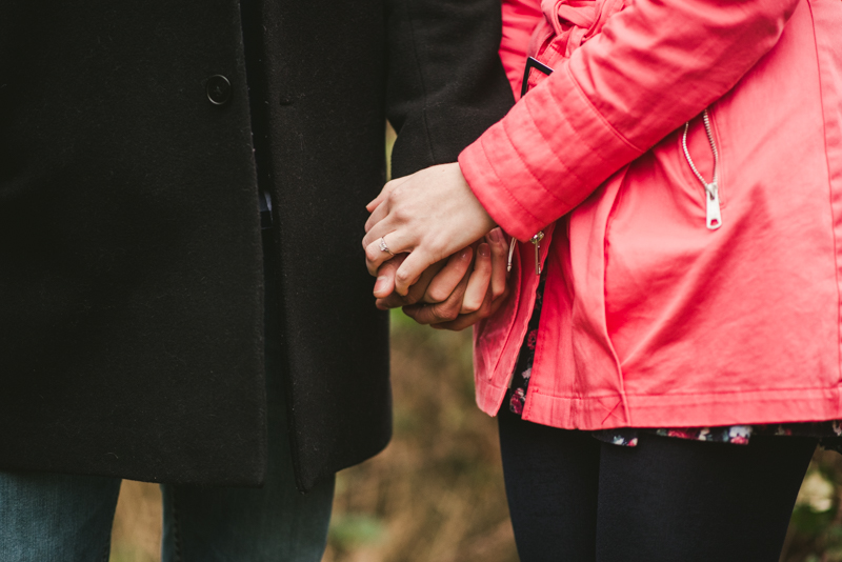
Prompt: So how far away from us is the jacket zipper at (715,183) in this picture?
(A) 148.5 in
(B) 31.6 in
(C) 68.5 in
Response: (B) 31.6 in

